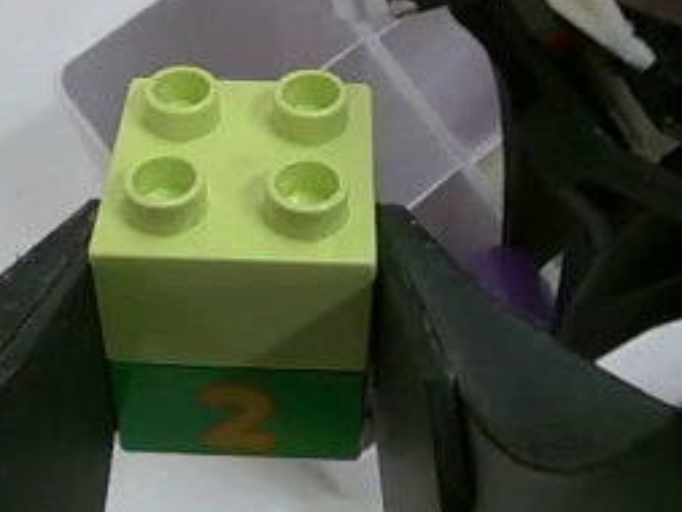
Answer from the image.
gripper aperture needed for the lime green brick at (235, 227)?
1) 0.6 inches
2) 1.2 inches
3) 0.2 inches
4) 0.3 inches
Answer: 2)
Give me the depth of the lime green brick at (235, 227).
1) 4.7 inches
2) 2.3 inches
Answer: 1)
